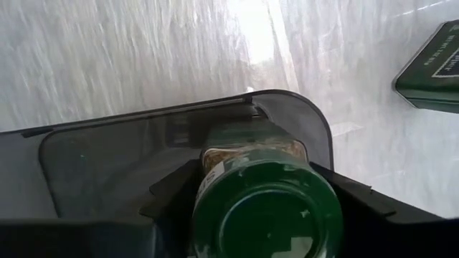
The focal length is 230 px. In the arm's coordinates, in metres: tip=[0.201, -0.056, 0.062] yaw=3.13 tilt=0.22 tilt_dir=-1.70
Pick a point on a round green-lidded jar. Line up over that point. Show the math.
Round green-lidded jar: pixel (267, 208)
Where the gripper would land: (255, 169)
Gap right in the picture: about -0.003 m
Gap up in the picture: about 0.004 m
Picture right, in the arm's axes = (cos(yaw), sin(yaw)) = (cos(3.13), sin(3.13)) = (-1.000, 0.012)
Picture up, in the arm's axes = (-sin(yaw), cos(yaw)) = (-0.012, -1.000)
Move = gap right * picture right + gap up * picture up = -0.003 * (-1.000, 0.012) + 0.004 * (-0.012, -1.000) = (0.003, -0.004) m
New position = tip + move = (0.201, -0.056) + (0.003, -0.004) = (0.204, -0.060) m
Distance to move = sqrt(0.003^2 + (-0.004)^2) = 0.005 m
Lined up to begin with (within 0.02 m)? 0.005 < 0.02, so yes
